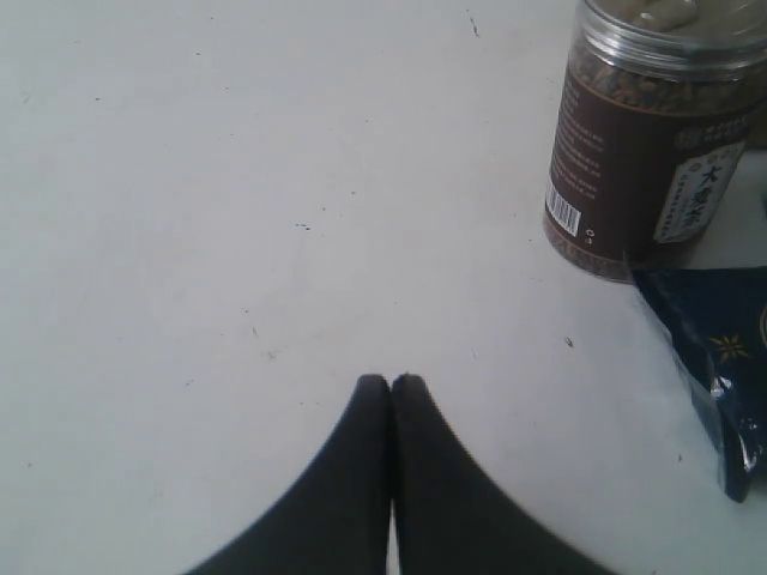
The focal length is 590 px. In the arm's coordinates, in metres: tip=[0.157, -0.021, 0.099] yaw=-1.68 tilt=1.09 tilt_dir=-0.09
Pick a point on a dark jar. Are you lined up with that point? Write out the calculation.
Dark jar: pixel (652, 144)
Going straight down, the gripper lands at: (399, 570)
Error right in the picture ≈ 0.096 m
Error up in the picture ≈ 0.119 m
Picture right, in the arm's axes = (cos(yaw), sin(yaw)) = (cos(-1.68), sin(-1.68)) = (-0.109, -0.994)
Picture up, in the arm's axes = (-sin(yaw), cos(yaw)) = (0.994, -0.109)
Move = error right × picture right + error up × picture up = 0.096 × (-0.109, -0.994) + 0.119 × (0.994, -0.109) = (0.108, -0.108) m
New position = tip + move = (0.157, -0.021) + (0.108, -0.108) = (0.265, -0.129) m
Length of the move = √(0.108² + (-0.108)²) = 0.153 m
Lined up (within 0.02 m)? 0.153 ≥ 0.02, so no
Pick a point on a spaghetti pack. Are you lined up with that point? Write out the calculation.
Spaghetti pack: pixel (720, 373)
Going straight down, the gripper lands at: (399, 570)
Error right in the picture ≈ 0.116 m
Error up in the picture ≈ 0.055 m
Picture right, in the arm's axes = (cos(yaw), sin(yaw)) = (cos(-1.68), sin(-1.68)) = (-0.109, -0.994)
Picture up, in the arm's axes = (-sin(yaw), cos(yaw)) = (0.994, -0.109)
Move = error right × picture right + error up × picture up = 0.116 × (-0.109, -0.994) + 0.055 × (0.994, -0.109) = (0.042, -0.121) m
New position = tip + move = (0.157, -0.021) + (0.042, -0.121) = (0.199, -0.142) m
Length of the move = √(0.042² + (-0.121)²) = 0.128 m
Lined up (within 0.02 m)? 0.128 ≥ 0.02, so no
